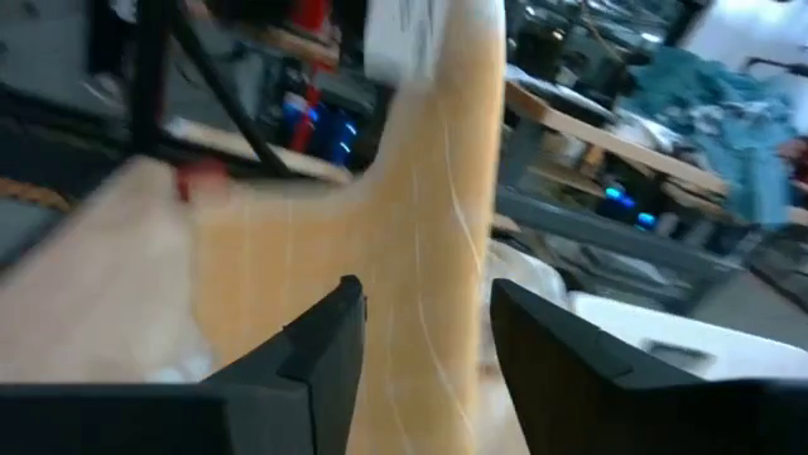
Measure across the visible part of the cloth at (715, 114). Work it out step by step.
True size: about 62.3 cm
Edge pixels: (655, 56), (787, 183)
Size in the image = sqrt((787 - 655)^2 + (183 - 56)^2) = 183 px
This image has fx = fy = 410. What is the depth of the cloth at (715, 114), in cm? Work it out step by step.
Distance from the camera = focal length * true size / size in the image = 410 * 62.3 / 183 = 139.6 cm
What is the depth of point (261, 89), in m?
2.211
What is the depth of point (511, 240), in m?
0.871
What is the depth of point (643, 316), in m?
0.331
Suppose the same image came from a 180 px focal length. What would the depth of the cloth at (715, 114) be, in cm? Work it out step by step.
Distance from the camera = focal length * true size / size in the image = 180 * 62.3 / 183 = 61.3 cm
